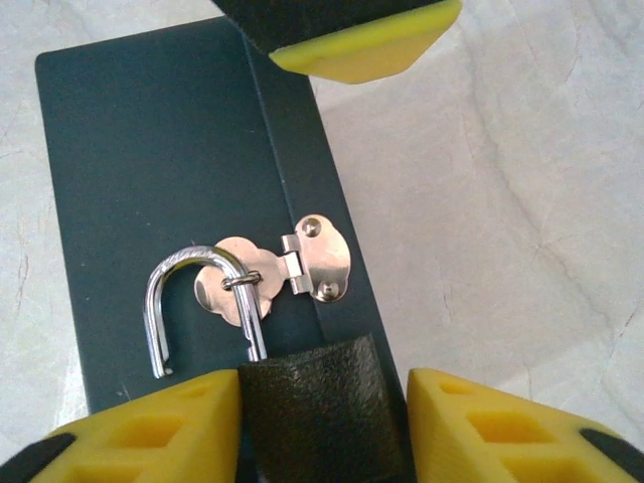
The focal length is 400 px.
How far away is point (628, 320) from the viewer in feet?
0.779

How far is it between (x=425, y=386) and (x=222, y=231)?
6.2cm

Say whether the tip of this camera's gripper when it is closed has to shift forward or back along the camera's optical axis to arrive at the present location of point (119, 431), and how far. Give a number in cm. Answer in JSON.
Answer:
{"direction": "back", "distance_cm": 2.4}

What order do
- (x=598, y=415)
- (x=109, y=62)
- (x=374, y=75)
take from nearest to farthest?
(x=374, y=75) → (x=109, y=62) → (x=598, y=415)

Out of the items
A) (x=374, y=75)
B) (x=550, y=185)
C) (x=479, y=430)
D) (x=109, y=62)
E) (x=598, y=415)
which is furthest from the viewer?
(x=550, y=185)

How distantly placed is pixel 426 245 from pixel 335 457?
17.3 centimetres

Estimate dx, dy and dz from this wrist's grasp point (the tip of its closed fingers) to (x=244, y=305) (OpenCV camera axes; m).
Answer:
(-0.019, -0.020, 0.002)

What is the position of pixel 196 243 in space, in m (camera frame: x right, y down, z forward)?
(-0.032, 0.000, 0.106)

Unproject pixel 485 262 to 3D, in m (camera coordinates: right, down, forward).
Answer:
(0.102, 0.012, 0.238)

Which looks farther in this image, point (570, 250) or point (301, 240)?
point (570, 250)

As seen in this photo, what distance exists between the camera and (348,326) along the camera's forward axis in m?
0.100

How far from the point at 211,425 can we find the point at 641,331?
0.271 m

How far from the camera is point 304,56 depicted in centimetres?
7.4

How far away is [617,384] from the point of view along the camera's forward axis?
0.229 m

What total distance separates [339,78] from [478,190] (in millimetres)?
185

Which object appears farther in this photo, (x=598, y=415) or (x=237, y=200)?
(x=598, y=415)

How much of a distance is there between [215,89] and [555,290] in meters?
0.226

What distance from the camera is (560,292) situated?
0.781ft

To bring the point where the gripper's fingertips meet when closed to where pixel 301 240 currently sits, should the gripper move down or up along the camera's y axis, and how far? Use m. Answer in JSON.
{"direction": "up", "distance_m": 0.036}

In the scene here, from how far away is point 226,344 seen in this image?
0.101m

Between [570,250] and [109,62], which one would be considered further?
[570,250]

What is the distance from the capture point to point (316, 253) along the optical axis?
102 millimetres

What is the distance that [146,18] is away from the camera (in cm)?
25.5

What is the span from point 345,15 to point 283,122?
44mm

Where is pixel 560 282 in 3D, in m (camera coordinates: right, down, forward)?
(0.149, 0.024, 0.239)

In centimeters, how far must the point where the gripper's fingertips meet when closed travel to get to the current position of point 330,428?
1.1

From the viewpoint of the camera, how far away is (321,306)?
9.9 cm
